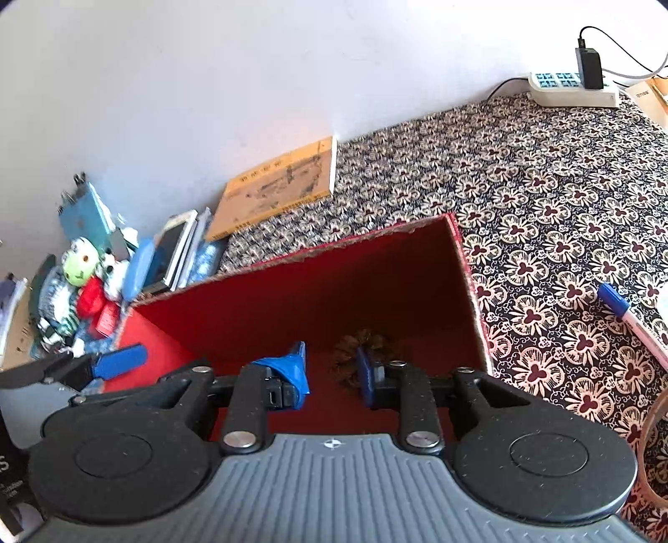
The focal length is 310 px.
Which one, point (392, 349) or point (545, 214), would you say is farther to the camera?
point (545, 214)

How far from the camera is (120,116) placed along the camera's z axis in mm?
493

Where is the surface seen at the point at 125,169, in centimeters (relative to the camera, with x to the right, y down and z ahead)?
(-50.1, -24.7, 59.8)

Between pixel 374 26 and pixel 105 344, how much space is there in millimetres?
796

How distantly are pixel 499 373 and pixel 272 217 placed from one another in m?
0.386

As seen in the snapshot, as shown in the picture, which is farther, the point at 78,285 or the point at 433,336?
the point at 78,285

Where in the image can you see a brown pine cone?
[349, 355]

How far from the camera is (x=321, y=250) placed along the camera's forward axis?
0.601 feet

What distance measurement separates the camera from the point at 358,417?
22.7 centimetres

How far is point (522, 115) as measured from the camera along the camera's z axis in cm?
37.3

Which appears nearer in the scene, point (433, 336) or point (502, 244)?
point (433, 336)

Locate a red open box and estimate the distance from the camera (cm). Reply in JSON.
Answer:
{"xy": [292, 267], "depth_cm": 19.5}

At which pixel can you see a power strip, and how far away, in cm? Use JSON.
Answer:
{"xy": [572, 90], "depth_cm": 31.4}

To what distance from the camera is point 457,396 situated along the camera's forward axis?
0.079 m

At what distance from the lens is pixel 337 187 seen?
0.452 metres

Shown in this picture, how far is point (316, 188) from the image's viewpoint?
1.485 ft

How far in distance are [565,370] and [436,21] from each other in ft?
1.661

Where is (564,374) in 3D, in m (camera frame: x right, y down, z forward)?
(0.172, 0.076, 0.176)

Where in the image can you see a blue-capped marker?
(622, 311)

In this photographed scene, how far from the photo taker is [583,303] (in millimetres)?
197

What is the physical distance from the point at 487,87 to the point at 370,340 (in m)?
0.490
